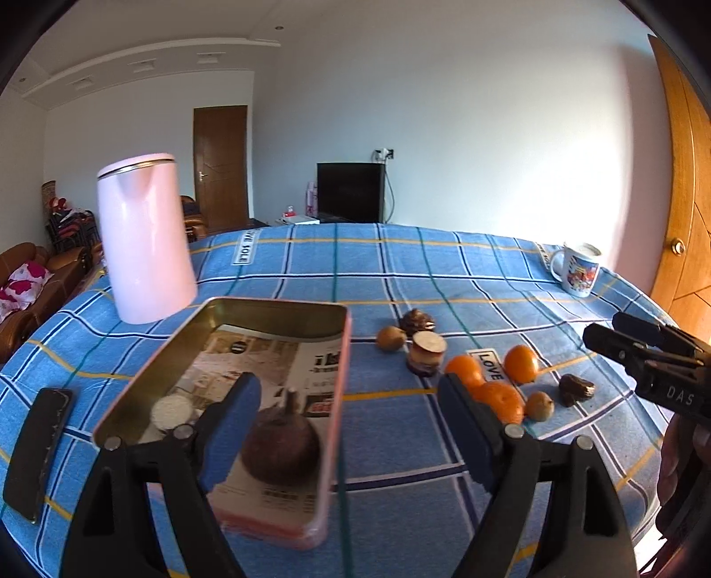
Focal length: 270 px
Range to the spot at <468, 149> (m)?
Roughly 1.178 m from the viewpoint.
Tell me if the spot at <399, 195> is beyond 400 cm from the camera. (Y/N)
N
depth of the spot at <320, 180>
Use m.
It's roughly 2.047 m from the lens.
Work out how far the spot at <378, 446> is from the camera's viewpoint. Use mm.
Around 170 mm.
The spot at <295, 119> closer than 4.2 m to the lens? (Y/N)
Y
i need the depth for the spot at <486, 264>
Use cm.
Estimated at 45.7 cm.
